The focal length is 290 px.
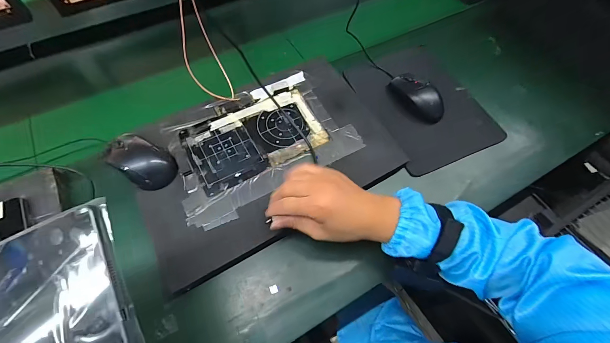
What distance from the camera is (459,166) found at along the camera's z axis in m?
0.572

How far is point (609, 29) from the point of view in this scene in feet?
1.388

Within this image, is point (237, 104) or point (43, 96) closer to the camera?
point (237, 104)

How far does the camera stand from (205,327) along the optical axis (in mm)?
368

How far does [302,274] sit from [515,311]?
256 mm

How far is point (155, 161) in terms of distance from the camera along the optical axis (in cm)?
42.4

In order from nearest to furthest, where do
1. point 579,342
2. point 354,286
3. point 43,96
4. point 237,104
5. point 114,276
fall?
point 114,276 < point 579,342 < point 354,286 < point 237,104 < point 43,96

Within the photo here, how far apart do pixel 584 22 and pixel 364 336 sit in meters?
0.656

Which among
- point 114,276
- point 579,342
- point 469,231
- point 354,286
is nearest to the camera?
point 114,276

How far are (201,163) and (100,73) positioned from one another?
0.467 metres

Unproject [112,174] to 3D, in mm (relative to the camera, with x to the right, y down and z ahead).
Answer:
(-288, 5, 434)

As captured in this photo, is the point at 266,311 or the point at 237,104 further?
the point at 237,104

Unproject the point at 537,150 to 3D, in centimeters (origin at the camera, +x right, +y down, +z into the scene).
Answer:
(42.4, -3.9, 52.7)

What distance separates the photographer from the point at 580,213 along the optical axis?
63.1 centimetres

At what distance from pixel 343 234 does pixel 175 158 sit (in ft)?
0.894

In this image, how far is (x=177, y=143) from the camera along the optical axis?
17.74 inches

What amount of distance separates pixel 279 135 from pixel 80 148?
12.55 inches

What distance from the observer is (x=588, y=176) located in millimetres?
634

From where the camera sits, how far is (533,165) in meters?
0.479

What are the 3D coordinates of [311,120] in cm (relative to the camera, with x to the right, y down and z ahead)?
(1.2, -8.5, 48.3)

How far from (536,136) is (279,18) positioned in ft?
2.079

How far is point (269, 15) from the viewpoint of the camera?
746mm

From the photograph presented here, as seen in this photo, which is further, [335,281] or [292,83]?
[292,83]
